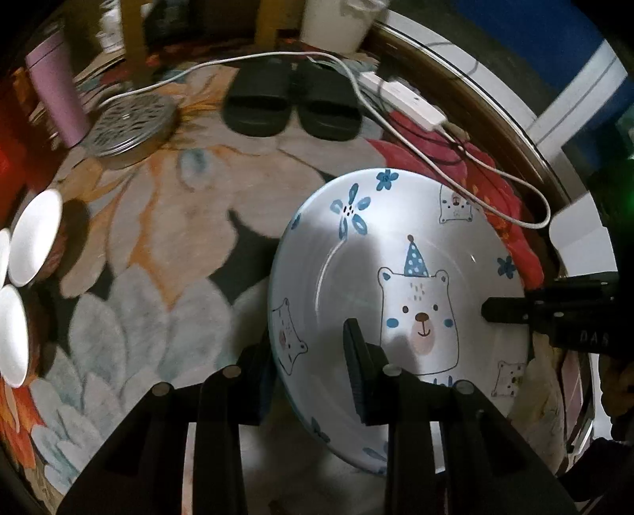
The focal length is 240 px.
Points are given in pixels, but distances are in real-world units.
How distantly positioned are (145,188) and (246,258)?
0.500 ft

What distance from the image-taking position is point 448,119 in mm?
443

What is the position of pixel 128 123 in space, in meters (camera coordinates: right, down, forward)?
(-0.241, -0.181, 0.203)

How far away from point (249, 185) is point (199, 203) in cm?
5.8

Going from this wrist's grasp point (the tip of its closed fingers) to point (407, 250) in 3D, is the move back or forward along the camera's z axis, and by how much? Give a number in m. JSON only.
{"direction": "forward", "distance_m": 0.028}

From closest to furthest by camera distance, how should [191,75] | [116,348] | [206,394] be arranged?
[206,394] < [116,348] < [191,75]

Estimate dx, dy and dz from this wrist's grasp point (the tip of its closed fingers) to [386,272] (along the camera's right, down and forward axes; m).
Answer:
(0.045, -0.030, 0.019)

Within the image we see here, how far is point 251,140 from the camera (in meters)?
0.272

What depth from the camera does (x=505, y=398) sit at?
111 mm

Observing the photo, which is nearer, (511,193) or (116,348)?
(116,348)

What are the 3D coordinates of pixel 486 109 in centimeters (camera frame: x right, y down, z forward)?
(39.6, -36.0, 37.5)

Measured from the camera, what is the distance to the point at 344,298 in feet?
0.447

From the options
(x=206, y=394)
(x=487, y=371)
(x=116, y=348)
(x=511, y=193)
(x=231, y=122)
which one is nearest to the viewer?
(x=206, y=394)

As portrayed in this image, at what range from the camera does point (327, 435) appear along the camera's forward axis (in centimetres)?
8.3

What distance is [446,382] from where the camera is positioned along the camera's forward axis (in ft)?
0.428

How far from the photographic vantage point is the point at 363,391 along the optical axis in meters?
0.071

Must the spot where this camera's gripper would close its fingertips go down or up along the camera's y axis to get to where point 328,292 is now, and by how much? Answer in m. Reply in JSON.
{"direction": "up", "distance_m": 0.019}

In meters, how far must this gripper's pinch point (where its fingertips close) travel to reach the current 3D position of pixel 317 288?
0.022

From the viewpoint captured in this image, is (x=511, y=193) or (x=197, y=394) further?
(x=511, y=193)

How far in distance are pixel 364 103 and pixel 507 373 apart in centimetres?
39.8

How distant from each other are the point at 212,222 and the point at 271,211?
0.060 meters

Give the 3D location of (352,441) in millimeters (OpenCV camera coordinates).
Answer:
(16, 80, 88)

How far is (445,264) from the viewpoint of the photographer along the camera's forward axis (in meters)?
0.162

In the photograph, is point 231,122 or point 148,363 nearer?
point 148,363

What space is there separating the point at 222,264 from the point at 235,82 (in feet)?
0.857

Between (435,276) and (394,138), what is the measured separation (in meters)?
0.282

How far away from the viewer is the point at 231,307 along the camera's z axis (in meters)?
0.201
